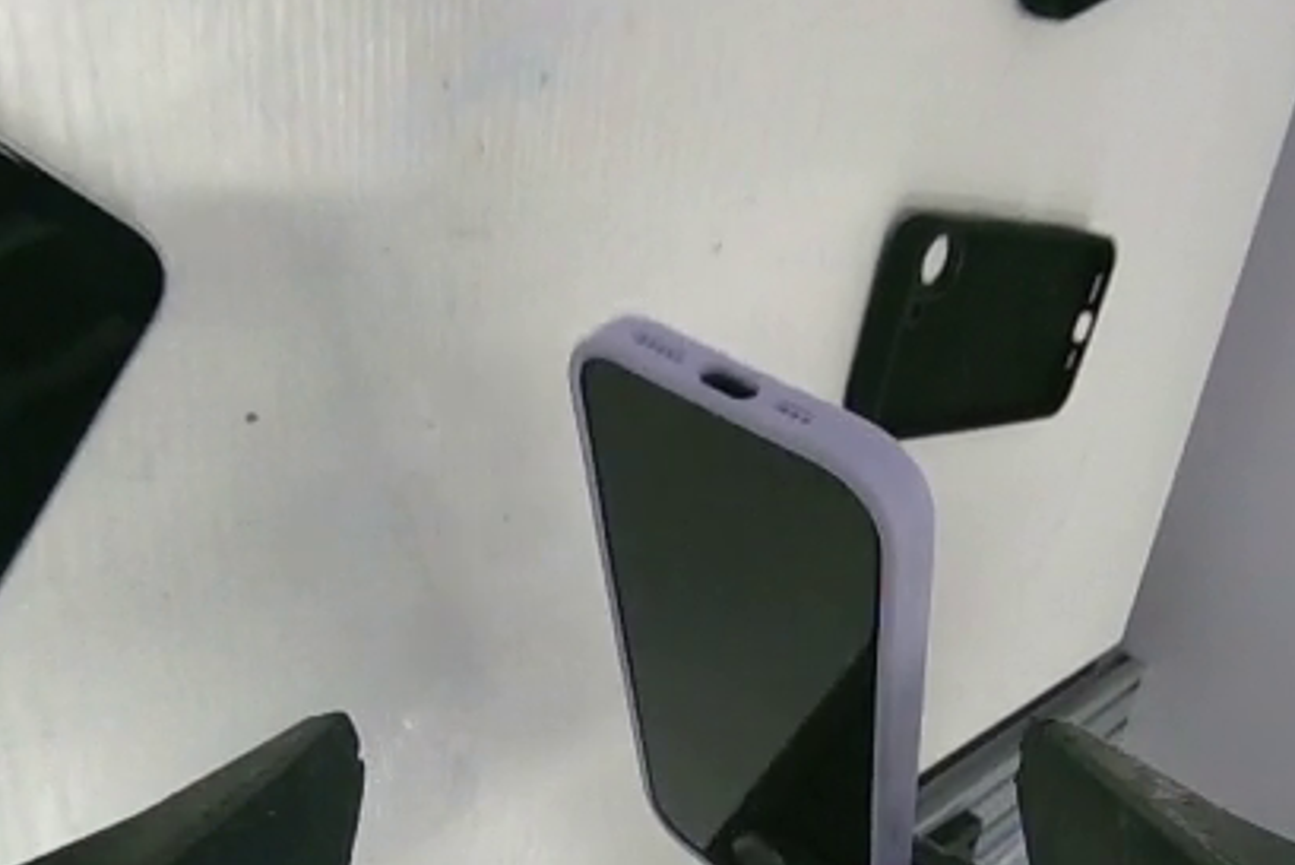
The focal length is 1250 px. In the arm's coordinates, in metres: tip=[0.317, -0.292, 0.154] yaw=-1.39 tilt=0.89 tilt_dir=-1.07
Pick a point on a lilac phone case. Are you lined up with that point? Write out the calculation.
Lilac phone case: pixel (742, 613)
Where the gripper would land if lowered straight down: (112, 394)
Gap right in the image ≈ 0.056 m
Gap up in the image ≈ -0.031 m
Image right, in the arm's axes = (cos(yaw), sin(yaw)) = (cos(-1.39), sin(-1.39)) = (0.180, -0.984)
Image up, in the arm's axes = (-sin(yaw), cos(yaw)) = (0.984, 0.180)
Move = gap right * image right + gap up * image up = 0.056 * (0.180, -0.984) + (-0.031) * (0.984, 0.180) = (-0.020, -0.061) m
New position = tip + move = (0.317, -0.292) + (-0.020, -0.061) = (0.297, -0.353) m
Length of the move = sqrt((-0.020)^2 + (-0.061)^2) = 0.064 m
Lined up (within 0.02 m)? 0.064 >= 0.02, so no
